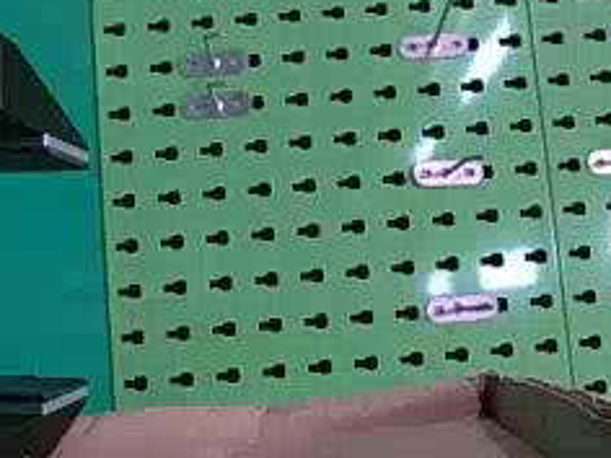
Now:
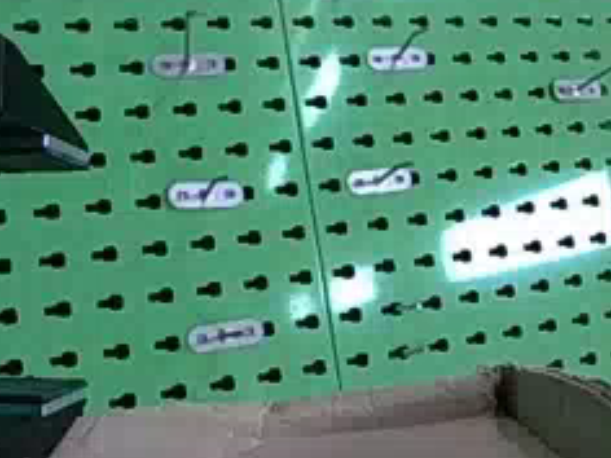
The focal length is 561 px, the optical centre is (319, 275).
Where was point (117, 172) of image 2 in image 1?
[366, 149]
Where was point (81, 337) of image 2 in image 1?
[331, 302]
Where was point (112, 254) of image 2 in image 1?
[360, 227]
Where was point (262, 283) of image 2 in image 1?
[498, 260]
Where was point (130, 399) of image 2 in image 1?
[373, 361]
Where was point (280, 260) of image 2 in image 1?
[517, 238]
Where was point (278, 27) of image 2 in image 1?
[522, 3]
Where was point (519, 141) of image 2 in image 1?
out of view
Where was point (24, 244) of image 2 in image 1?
[286, 214]
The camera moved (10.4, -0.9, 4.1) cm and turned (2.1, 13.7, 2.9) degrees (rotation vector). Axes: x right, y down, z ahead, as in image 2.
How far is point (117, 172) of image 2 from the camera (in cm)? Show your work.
Same point in image 1: (366, 149)
Lens distortion: small
Corrected for the turn = (366, 149) rotated by (-2.1, -13.7, -2.9) degrees = (225, 171)
Parallax in x = 225 - 117 = 108 px
Pixels from centre = 225 - 319 = -94 px
Depth = (focal length * move right - pixels from centre * move ahead) / parallax = (561 * 10.4 - (-94) * 4.1) / 108 = (5834.4 - (-385.4)) / 108 = 6219.8 / 108 = 57.6 cm
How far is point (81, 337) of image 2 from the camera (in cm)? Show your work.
Same point in image 1: (331, 302)
Lens distortion: small
Corrected for the turn = (331, 302) rotated by (-2.1, -13.7, -2.9) degrees = (197, 326)
Parallax in x = 197 - 81 = 116 px
Pixels from centre = 197 - 319 = -122 px
Depth = (focal length * move right - pixels from centre * move ahead) / parallax = (561 * 10.4 - (-122) * 4.1) / 116 = (5834.4 - (-500.2)) / 116 = 6334.6 / 116 = 54.6 cm
